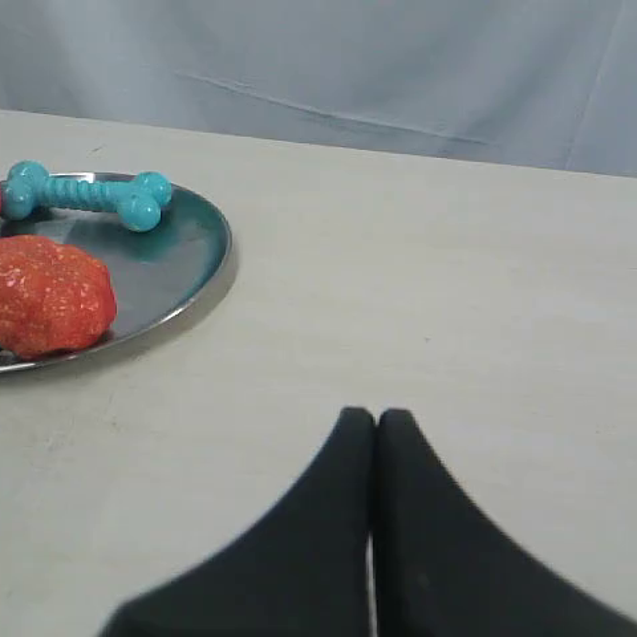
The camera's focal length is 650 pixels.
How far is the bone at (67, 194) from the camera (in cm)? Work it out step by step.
Actual size: about 12.6 cm
Opposite edges: (1, 188), (168, 204)
Size in pixels = sqrt((168 - 1)^2 + (204 - 188)^2) = 168 px
Distance from the camera = focal length * actual size / size in pixels = 650 * 12.6 / 168 = 48.8 cm
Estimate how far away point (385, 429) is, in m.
0.106
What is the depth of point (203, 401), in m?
0.372
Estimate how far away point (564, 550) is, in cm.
29.9
